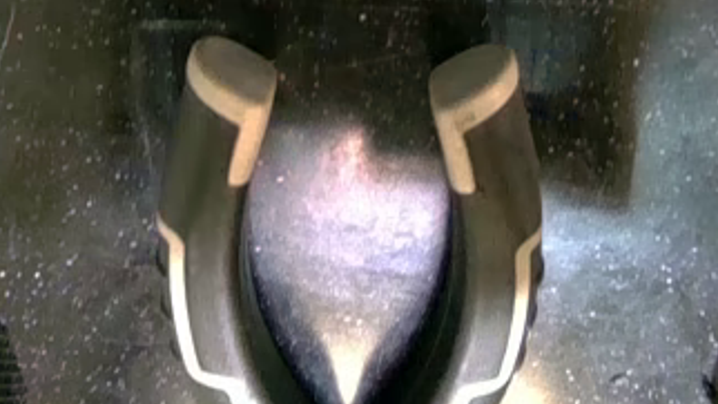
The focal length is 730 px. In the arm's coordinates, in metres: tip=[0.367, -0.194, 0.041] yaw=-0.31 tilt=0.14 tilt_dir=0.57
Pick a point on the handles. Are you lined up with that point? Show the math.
Handles: at (493, 248)
Going straight down, the gripper lands at: (346, 263)
Offset right in the image: about 0.020 m
Offset up in the image: about 0.012 m
Image right, in the arm's axes = (cos(yaw), sin(yaw)) = (cos(-0.31), sin(-0.31)) = (0.952, -0.305)
Image up, in the arm's axes = (-sin(yaw), cos(yaw)) = (0.305, 0.952)
Move = offset right * image right + offset up * image up = 0.020 * (0.952, -0.305) + 0.012 * (0.305, 0.952) = (0.023, 0.005) m
Goal = tip + move = (0.367, -0.194) + (0.023, 0.005) = (0.390, -0.189) m
Length of the move = sqrt(0.023^2 + 0.005^2) = 0.024 m
Lined up (within 0.02 m)? 0.024 >= 0.02, so no
